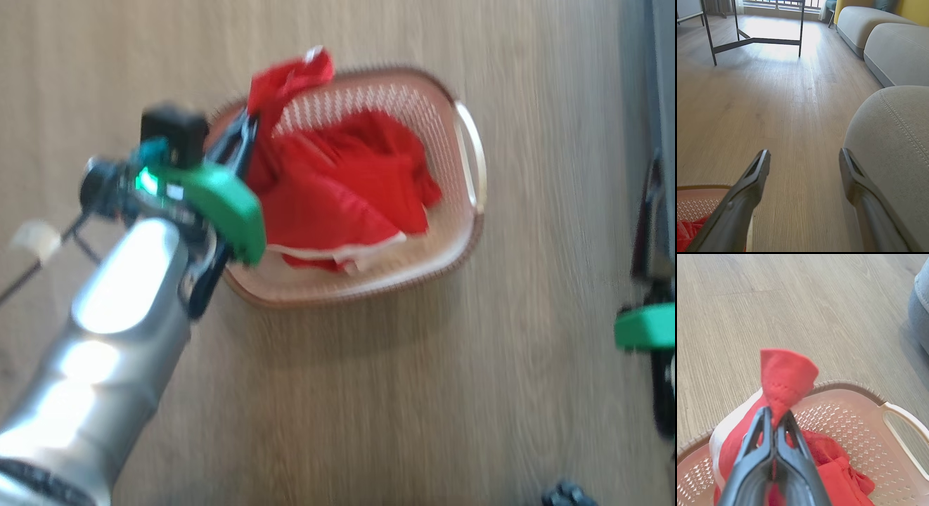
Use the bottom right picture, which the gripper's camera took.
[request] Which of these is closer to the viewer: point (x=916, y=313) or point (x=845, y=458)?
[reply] Point (x=845, y=458).
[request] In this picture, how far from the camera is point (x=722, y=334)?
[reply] Approximately 0.509 meters.
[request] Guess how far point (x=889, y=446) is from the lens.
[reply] Approximately 0.354 meters.
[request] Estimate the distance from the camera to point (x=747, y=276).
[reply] Approximately 0.605 meters.
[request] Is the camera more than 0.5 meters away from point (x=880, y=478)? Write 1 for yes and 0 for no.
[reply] 0
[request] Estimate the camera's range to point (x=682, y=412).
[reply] Approximately 0.415 meters.
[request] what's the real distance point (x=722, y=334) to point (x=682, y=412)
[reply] Approximately 0.174 meters.
